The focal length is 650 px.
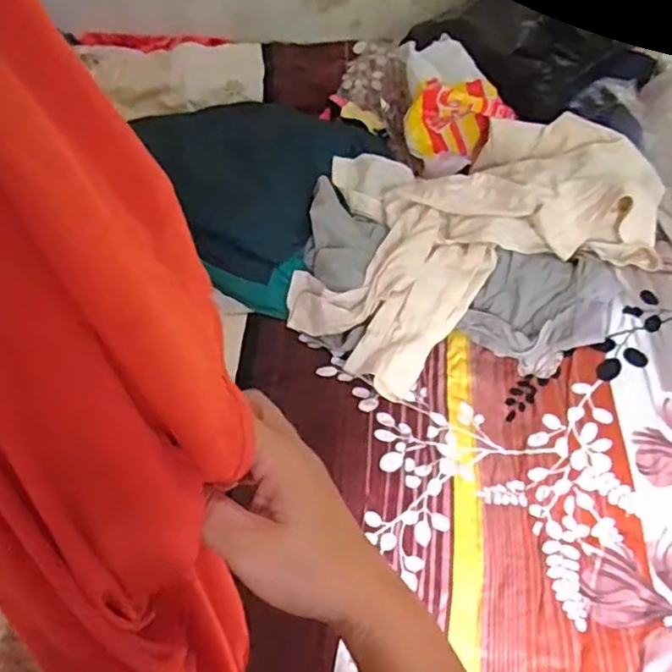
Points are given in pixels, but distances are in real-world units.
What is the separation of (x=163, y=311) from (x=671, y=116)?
107.4cm

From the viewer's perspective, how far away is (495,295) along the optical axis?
0.968 meters

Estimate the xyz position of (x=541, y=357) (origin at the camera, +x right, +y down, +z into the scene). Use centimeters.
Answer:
(29.4, 3.1, 92.6)

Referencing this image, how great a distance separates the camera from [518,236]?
0.983 meters

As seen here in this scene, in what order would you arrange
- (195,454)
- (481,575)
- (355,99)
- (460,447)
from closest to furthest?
1. (195,454)
2. (481,575)
3. (460,447)
4. (355,99)

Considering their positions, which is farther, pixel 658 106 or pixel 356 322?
pixel 658 106

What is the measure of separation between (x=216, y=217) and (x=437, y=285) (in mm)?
343

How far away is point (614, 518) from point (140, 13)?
1225mm

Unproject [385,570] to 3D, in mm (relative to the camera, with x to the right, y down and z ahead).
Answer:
(24, 115, 317)

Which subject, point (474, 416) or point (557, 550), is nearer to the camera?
point (557, 550)

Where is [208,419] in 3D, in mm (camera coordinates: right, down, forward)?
(-54, 36, 276)

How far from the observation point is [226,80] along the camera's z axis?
127.1 centimetres

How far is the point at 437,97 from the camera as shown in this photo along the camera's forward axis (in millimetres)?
1092

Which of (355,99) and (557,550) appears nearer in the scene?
(557,550)

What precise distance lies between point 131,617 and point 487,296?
743 mm

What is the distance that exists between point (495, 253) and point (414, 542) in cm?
43.8

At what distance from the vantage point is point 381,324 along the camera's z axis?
0.949 meters

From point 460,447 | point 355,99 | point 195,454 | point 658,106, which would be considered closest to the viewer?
point 195,454

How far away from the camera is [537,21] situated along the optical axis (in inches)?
44.50

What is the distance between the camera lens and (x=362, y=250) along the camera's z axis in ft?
3.239

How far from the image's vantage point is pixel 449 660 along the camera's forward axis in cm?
30.6

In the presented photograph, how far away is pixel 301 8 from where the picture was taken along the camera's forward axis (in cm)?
131.1

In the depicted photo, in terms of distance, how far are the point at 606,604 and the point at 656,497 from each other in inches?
5.79
